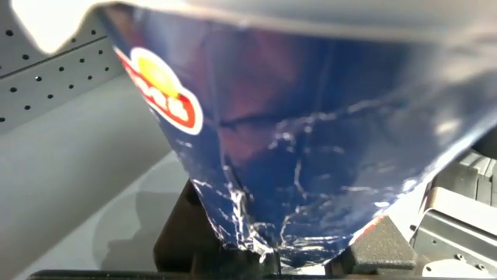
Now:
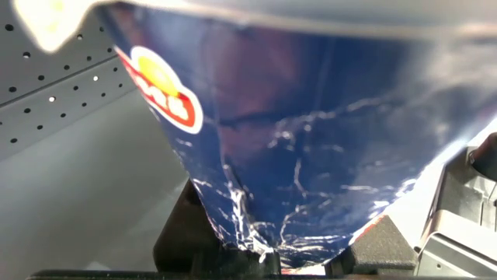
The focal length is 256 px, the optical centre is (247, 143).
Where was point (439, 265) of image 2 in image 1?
[434, 241]
